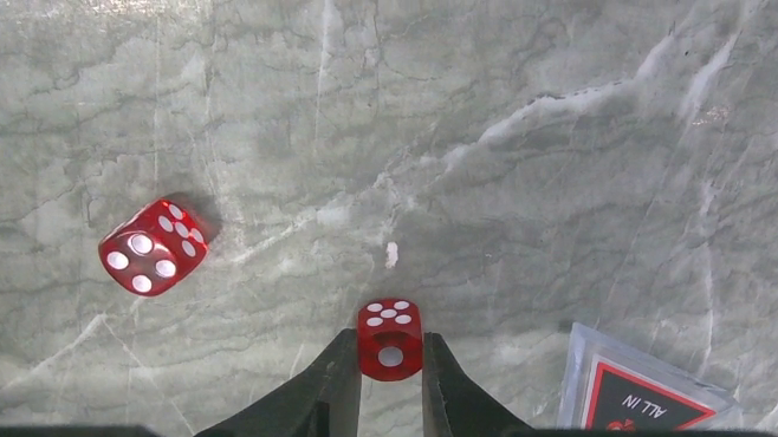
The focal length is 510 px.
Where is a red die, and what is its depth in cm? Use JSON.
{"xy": [388, 326], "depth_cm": 14.1}
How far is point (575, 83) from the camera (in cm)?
12.7
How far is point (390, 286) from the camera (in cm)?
14.9
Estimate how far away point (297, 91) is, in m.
0.121
